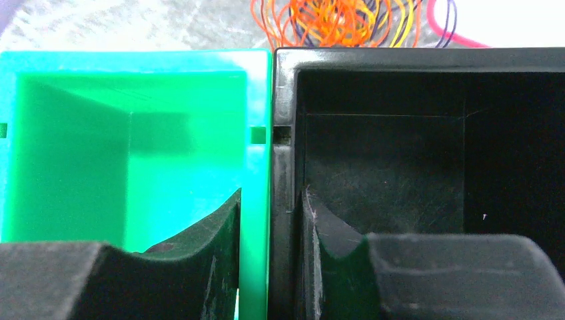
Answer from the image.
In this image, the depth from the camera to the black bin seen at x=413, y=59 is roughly 0.107 meters.
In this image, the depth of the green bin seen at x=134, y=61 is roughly 0.116 meters.
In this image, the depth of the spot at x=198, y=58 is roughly 0.113 meters.
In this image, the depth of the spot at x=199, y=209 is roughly 0.191 meters.
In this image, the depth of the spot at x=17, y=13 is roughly 0.323 meters.
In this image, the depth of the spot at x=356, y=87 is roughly 0.129 meters.
